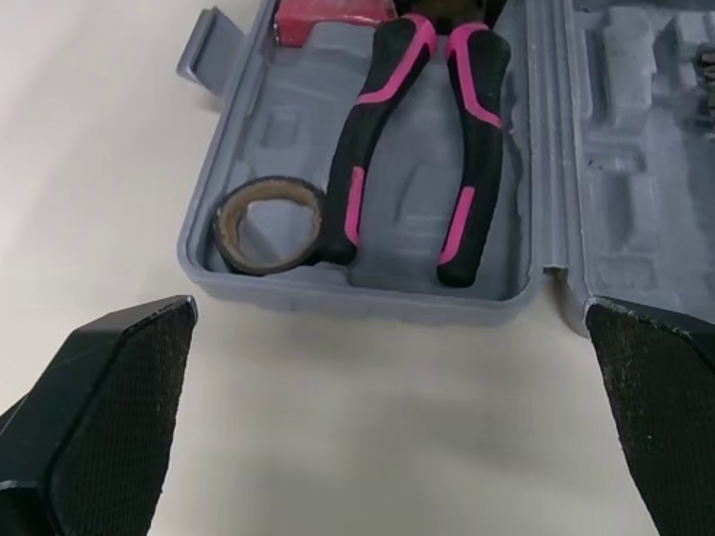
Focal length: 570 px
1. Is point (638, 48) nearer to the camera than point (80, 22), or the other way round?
Point (638, 48)
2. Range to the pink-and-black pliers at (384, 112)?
202 millimetres
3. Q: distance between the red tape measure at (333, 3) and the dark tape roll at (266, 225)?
115 millimetres
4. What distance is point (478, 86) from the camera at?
199 millimetres
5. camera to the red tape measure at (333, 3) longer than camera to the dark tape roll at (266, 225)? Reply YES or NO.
YES
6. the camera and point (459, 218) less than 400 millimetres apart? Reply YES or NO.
YES
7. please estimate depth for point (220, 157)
219 millimetres
